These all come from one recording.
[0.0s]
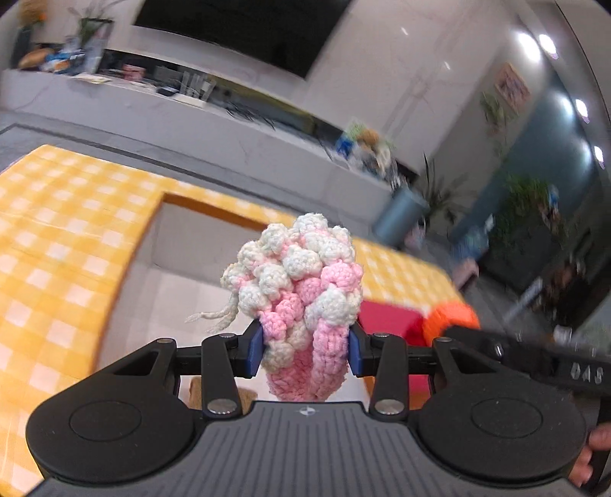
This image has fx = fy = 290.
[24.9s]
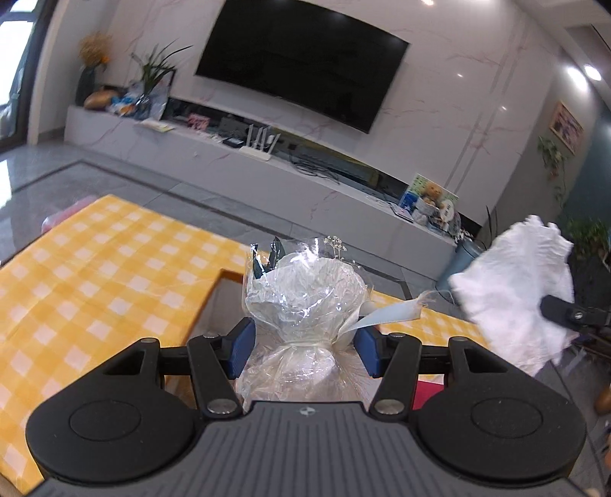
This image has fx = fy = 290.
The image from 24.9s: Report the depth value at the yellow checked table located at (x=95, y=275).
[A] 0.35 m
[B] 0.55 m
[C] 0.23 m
A
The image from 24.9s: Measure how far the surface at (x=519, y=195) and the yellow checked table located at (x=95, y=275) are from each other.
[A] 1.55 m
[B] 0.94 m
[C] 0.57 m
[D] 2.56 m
D
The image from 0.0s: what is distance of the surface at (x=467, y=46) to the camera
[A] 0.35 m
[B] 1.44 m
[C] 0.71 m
B
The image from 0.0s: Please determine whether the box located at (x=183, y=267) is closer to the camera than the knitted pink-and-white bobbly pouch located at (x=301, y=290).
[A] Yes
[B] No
B
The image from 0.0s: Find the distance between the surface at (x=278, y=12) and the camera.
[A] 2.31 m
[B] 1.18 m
B
